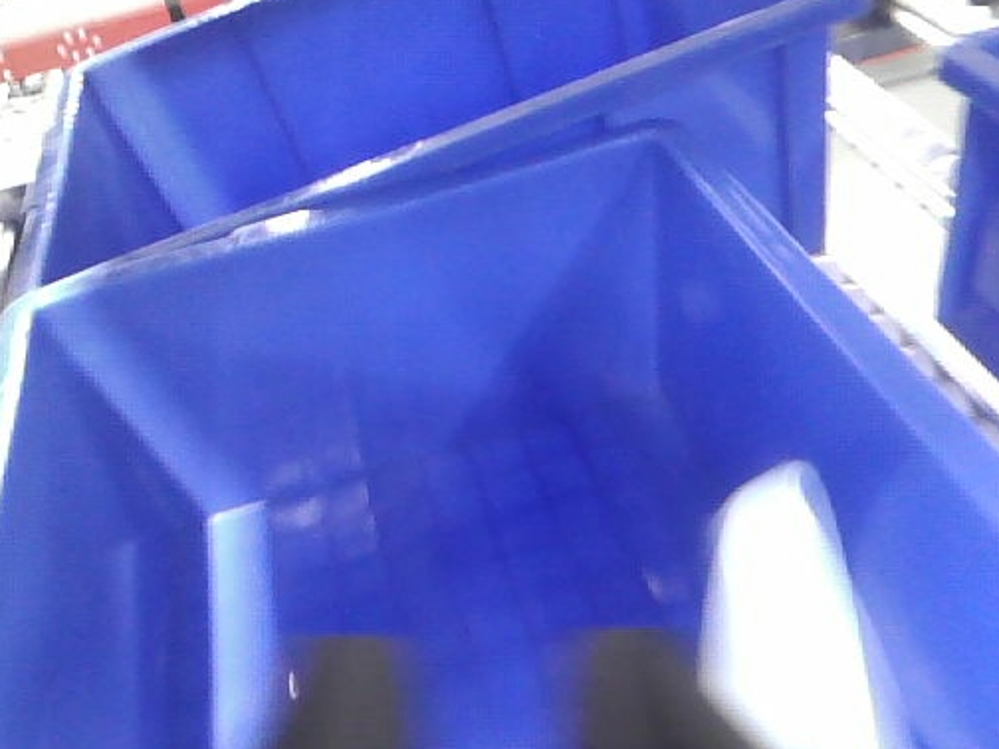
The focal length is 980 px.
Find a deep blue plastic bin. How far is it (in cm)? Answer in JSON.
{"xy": [201, 123], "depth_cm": 80.5}
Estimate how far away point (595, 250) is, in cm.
52.9
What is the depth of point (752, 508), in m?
0.464
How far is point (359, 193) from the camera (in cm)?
50.6
